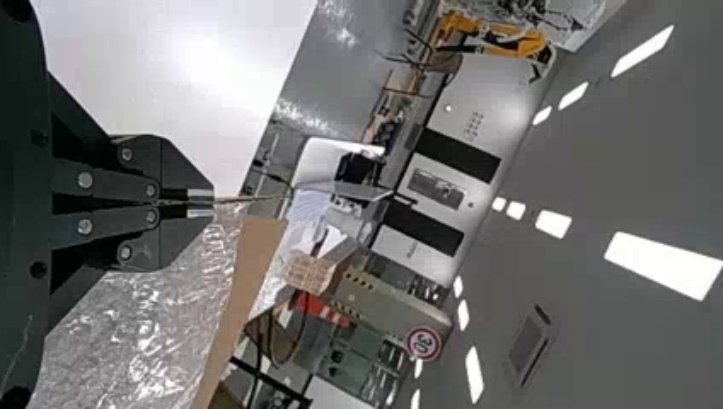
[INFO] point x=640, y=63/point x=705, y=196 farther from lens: Point x=640, y=63
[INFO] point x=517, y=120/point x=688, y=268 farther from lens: Point x=517, y=120
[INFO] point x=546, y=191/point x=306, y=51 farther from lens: Point x=546, y=191
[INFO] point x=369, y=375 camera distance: 11.02 m
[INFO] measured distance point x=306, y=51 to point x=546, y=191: 4.97 m
